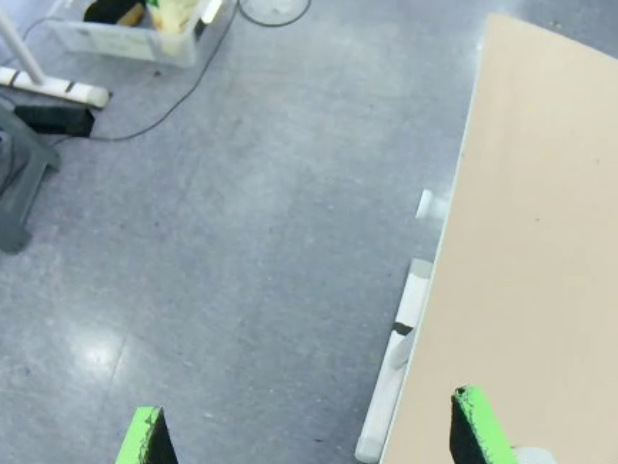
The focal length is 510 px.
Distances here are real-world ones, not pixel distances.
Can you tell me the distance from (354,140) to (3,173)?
47.16 inches

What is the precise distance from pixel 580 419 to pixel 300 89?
1.41 meters

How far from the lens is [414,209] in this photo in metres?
1.43

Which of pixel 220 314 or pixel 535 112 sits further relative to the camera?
pixel 220 314

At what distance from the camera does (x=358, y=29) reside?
167.6cm

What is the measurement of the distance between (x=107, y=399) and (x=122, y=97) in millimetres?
984

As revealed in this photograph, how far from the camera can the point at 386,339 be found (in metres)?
1.30

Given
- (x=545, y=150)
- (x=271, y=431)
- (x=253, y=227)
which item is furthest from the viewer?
(x=253, y=227)

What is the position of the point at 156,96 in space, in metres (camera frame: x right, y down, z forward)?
(-0.510, -0.458, 1.641)

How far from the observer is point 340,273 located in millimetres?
1378

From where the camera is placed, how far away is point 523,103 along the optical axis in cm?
45.4

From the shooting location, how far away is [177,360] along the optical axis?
4.318 feet

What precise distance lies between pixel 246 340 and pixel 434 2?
52.47 inches

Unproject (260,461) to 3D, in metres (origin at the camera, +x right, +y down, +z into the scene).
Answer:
(-0.130, 0.576, 1.208)

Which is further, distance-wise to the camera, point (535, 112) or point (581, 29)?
point (581, 29)

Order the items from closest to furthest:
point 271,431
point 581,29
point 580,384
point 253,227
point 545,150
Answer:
1. point 580,384
2. point 545,150
3. point 271,431
4. point 253,227
5. point 581,29

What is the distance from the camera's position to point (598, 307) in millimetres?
381

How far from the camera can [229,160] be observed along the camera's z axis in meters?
1.52

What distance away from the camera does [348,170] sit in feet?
4.88

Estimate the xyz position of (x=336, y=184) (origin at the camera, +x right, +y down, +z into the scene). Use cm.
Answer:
(7.6, -13.6, 147.2)

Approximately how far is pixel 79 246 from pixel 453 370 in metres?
1.36

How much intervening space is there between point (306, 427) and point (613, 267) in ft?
3.28

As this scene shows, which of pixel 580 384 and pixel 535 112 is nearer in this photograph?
pixel 580 384
